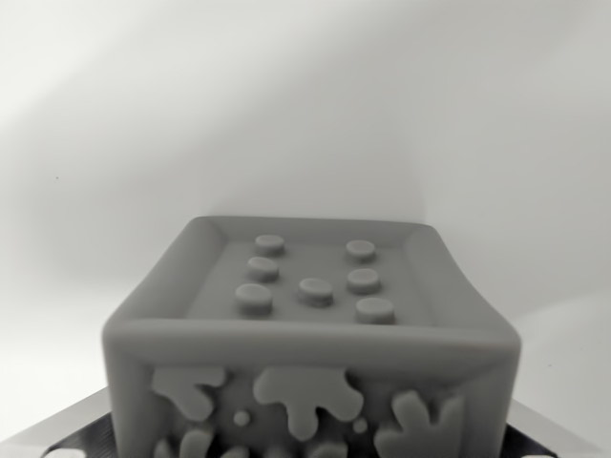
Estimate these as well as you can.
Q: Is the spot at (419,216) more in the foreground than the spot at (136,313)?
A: No
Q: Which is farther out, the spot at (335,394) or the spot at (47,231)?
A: spot at (47,231)
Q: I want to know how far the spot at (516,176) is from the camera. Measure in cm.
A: 11.0
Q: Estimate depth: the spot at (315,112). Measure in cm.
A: 10.6
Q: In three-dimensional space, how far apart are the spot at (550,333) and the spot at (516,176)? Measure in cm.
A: 4.2
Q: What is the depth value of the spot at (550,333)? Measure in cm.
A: 12.2
